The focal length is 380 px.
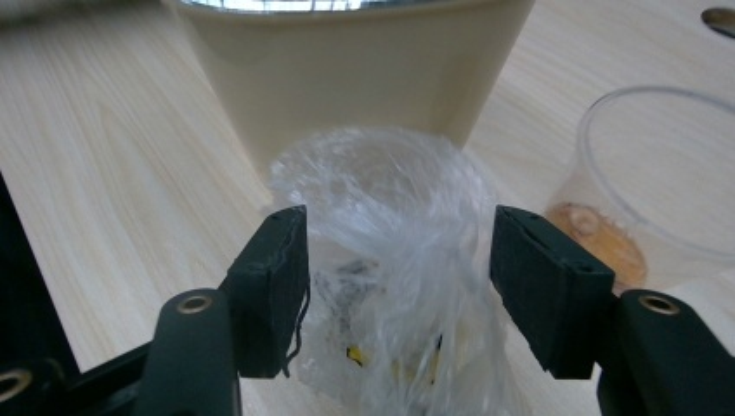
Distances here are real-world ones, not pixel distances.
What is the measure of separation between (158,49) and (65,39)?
79mm

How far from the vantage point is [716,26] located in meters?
0.317

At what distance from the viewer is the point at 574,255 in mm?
73

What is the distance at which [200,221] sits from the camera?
213mm

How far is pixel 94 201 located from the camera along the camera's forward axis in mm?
219

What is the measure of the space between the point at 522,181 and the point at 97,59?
1.057 ft

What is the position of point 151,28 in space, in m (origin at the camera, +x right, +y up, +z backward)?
(-0.177, 0.147, -0.308)

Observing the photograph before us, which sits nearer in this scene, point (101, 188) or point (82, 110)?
point (101, 188)

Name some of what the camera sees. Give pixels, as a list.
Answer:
- crumpled wrap [390, 260]

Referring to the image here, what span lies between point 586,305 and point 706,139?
12.2cm

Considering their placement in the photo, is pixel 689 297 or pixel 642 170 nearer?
pixel 642 170

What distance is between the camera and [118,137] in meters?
0.246

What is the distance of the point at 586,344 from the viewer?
0.070m

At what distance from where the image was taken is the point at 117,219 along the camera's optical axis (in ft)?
0.700

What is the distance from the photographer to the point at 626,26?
31.5cm

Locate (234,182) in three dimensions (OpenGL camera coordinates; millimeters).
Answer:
(-80, 15, -227)

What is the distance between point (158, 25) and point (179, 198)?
0.599 feet

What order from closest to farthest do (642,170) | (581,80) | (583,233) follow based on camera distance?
1. (583,233)
2. (642,170)
3. (581,80)
